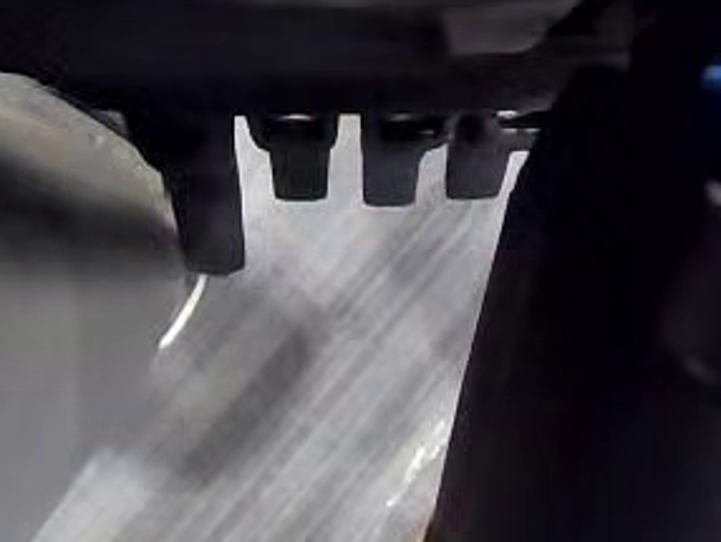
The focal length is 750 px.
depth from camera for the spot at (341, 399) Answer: 70.4 centimeters
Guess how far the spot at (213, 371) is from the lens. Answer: 65.2 centimeters
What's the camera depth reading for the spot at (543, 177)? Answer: 6.1 centimeters
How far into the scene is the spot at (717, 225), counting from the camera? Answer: 4.8 centimeters
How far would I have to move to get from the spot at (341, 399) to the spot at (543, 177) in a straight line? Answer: 65.7 centimeters
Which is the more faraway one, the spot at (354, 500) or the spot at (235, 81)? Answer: the spot at (354, 500)
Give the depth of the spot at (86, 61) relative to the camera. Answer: 6.5 centimeters
